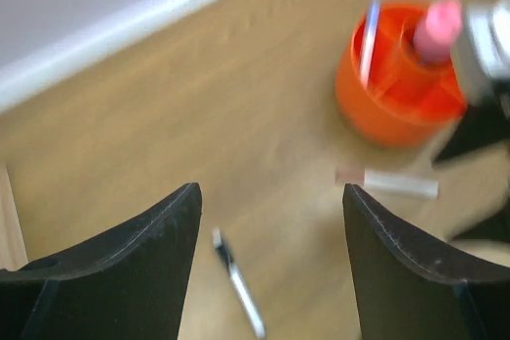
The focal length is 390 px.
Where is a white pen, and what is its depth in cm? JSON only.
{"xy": [223, 251], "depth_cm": 39.7}
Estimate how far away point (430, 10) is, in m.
0.356
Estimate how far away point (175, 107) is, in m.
0.466
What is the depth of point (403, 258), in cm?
7.8
